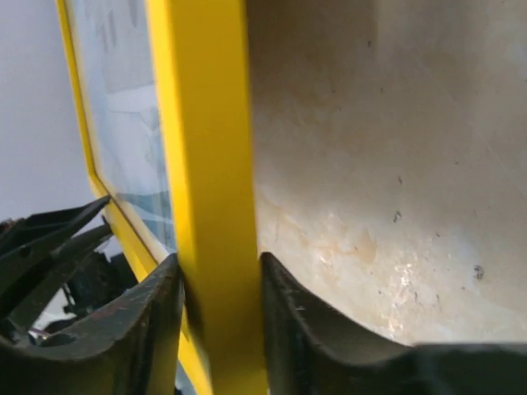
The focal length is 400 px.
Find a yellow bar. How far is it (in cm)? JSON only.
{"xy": [195, 6], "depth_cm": 9.4}
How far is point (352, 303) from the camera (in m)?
0.221
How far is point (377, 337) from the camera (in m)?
0.074
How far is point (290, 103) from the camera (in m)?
0.205
